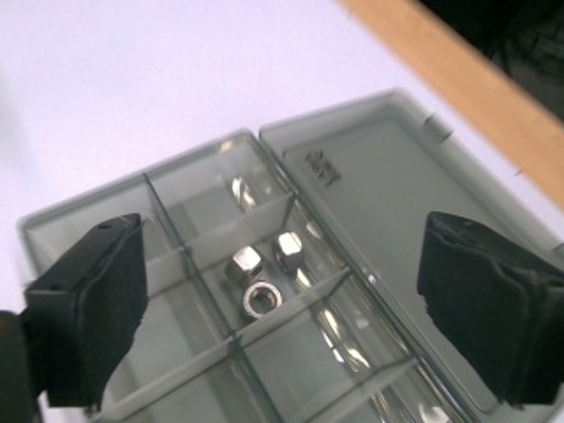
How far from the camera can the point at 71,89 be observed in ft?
0.89

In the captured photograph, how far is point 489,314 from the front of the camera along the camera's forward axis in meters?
0.07

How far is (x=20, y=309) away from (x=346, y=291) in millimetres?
179

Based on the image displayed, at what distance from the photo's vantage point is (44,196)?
0.23 metres

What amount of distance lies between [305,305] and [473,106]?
0.23 meters

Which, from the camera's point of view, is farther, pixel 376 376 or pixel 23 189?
pixel 23 189

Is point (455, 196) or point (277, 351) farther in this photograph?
point (455, 196)

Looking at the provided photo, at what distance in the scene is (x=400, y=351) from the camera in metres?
0.21

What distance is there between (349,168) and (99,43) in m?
0.23

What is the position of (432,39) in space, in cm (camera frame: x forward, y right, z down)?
(37.2, 14.1, -16.2)

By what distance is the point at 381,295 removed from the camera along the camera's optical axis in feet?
0.72

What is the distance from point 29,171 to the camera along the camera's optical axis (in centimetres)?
23.3

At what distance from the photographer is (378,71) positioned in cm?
32.8

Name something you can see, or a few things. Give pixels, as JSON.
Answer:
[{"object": "box", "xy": [166, 371]}]

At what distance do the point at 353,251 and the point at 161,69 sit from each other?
0.668 ft

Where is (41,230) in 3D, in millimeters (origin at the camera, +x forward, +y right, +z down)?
(180, -120, 9)

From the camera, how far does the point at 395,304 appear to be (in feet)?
0.72

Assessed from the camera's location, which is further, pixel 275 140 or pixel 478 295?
pixel 275 140
